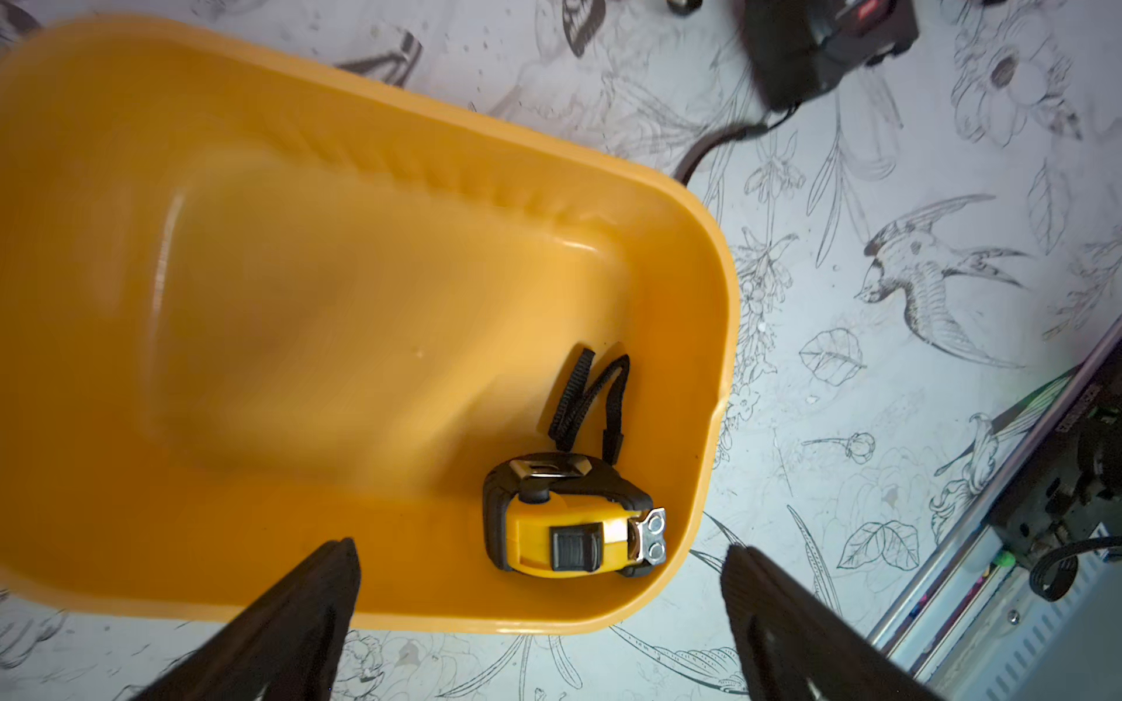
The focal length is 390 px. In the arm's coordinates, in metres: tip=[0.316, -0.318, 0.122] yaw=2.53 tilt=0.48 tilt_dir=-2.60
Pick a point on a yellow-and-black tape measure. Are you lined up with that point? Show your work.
Yellow-and-black tape measure: pixel (571, 521)
Going straight down, the gripper lands at: (509, 461)
Error right in the picture ≈ 0.019 m
Error up in the picture ≈ -0.012 m
Picture right, in the arm's axes = (cos(yaw), sin(yaw)) = (cos(2.53), sin(2.53)) = (-0.819, 0.574)
Picture up, in the arm's axes = (-sin(yaw), cos(yaw)) = (-0.574, -0.819)
Move = error right × picture right + error up × picture up = 0.019 × (-0.819, 0.574) + (-0.012) × (-0.574, -0.819) = (-0.009, 0.021) m
Target = tip + move = (0.316, -0.318) + (-0.009, 0.021) = (0.307, -0.297) m
Distance to move = √((-0.009)² + 0.021²) = 0.023 m
Lined up (within 0.02 m)? 0.023 ≥ 0.02, so no
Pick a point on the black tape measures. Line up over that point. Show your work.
Black tape measures: pixel (820, 42)
Going straight down, the gripper lands at: (509, 461)
Error right in the picture ≈ 0.142 m
Error up in the picture ≈ 0.177 m
Picture right, in the arm's axes = (cos(yaw), sin(yaw)) = (cos(2.53), sin(2.53)) = (-0.819, 0.574)
Picture up, in the arm's axes = (-sin(yaw), cos(yaw)) = (-0.574, -0.819)
Move = error right × picture right + error up × picture up = 0.142 × (-0.819, 0.574) + 0.177 × (-0.574, -0.819) = (-0.218, -0.063) m
Target = tip + move = (0.316, -0.318) + (-0.218, -0.063) = (0.098, -0.381) m
Distance to move = √((-0.218)² + (-0.063)²) = 0.227 m
Already lined up (within 0.02 m)? 0.227 ≥ 0.02, so no
